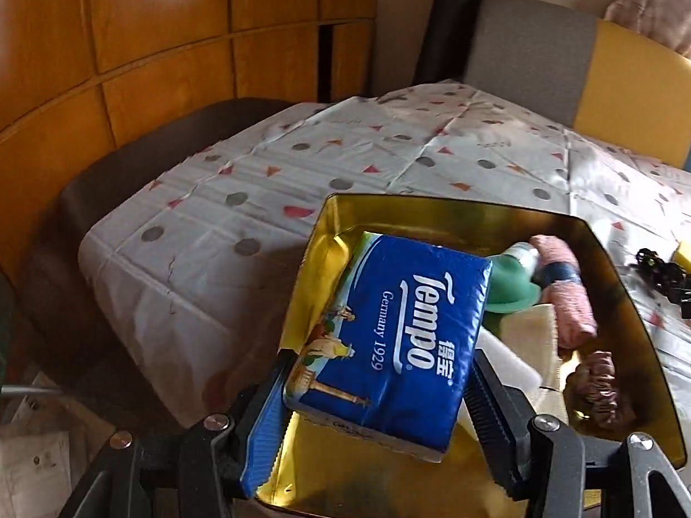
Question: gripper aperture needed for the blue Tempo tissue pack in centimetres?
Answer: 4.8

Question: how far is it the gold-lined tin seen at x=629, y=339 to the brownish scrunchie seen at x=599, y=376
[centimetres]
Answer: 5.8

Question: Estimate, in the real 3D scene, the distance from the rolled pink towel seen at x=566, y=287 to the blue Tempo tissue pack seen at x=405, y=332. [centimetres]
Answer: 22.0

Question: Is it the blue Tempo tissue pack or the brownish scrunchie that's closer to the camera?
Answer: blue Tempo tissue pack

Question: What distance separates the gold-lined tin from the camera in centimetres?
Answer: 23.1

